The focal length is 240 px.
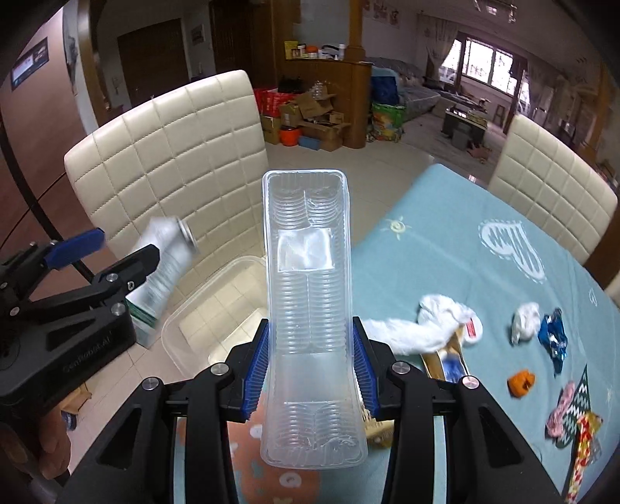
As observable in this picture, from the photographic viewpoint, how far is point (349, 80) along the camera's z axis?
1.57m

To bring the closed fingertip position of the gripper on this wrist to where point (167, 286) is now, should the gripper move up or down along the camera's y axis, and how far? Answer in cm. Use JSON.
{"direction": "up", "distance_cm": 2.0}

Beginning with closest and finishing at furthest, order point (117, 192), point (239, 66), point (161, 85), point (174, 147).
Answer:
1. point (117, 192)
2. point (174, 147)
3. point (239, 66)
4. point (161, 85)

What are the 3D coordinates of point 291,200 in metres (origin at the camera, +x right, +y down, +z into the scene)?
(-0.012, -0.042, 0.152)

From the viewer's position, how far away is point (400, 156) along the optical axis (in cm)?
201.1

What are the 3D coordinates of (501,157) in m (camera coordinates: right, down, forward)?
(0.474, -0.262, 0.403)

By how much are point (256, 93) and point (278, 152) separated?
0.75 metres

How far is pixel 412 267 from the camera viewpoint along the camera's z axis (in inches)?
11.12

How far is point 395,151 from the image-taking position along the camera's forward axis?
208.6cm

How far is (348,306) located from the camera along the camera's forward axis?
138 millimetres

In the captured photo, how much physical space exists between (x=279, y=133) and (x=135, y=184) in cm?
208.5

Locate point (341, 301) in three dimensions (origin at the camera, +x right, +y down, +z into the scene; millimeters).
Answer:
(19, 22, 139)

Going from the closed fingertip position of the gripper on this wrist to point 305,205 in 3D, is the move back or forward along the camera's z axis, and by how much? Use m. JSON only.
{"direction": "forward", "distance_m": 0.023}

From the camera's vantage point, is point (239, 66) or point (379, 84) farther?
point (239, 66)

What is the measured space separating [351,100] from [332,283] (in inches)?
85.16

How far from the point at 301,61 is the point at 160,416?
2.53 m

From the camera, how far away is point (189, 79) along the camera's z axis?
2587mm

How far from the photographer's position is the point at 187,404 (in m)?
0.06

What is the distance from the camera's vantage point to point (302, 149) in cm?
207.7

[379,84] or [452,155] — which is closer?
[379,84]

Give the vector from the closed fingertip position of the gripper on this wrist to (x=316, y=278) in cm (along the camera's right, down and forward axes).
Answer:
(0.3, -2.7, 1.4)

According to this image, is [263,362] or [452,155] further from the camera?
[452,155]

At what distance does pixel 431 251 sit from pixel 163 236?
0.31 m

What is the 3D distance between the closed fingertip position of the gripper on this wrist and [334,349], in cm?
1.8

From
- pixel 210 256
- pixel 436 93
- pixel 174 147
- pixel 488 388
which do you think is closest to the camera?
pixel 488 388

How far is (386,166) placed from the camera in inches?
74.11

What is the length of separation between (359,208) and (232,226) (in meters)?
1.15
